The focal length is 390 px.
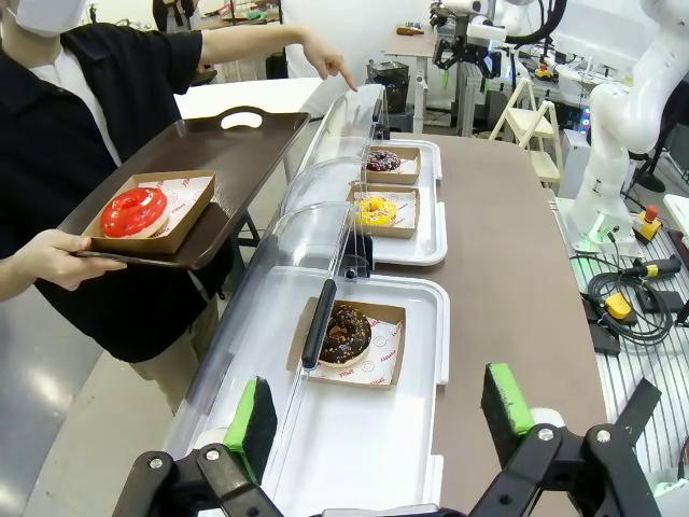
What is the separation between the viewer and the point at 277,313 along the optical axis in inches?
23.02

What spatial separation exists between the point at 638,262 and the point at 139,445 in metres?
1.756

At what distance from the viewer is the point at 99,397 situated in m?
1.403

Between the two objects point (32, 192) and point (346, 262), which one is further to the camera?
point (346, 262)

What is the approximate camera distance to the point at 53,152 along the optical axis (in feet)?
1.335

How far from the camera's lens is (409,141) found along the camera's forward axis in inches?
38.04

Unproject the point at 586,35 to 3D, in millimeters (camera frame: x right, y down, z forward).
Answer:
(1385, -1302, 1643)

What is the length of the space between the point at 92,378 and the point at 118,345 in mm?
1188

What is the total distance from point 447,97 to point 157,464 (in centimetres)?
329.3

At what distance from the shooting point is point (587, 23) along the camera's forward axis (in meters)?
1.591

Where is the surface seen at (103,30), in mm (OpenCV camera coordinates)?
(-387, -375, 464)

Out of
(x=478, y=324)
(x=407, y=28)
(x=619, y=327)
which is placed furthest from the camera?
(x=407, y=28)

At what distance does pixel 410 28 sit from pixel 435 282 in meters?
2.094

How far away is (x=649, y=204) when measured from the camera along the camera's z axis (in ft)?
7.437

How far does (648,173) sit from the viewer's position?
2397mm

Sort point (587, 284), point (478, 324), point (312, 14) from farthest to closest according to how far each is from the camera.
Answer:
point (312, 14)
point (587, 284)
point (478, 324)

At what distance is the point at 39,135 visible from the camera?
1.258ft

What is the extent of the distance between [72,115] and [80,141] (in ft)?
0.130

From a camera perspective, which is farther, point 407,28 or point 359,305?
point 407,28

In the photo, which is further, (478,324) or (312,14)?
(312,14)

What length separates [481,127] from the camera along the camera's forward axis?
2672 mm

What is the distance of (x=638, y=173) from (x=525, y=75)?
4.558 ft

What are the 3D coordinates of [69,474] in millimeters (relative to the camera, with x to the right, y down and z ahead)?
(-1109, 854, 1128)
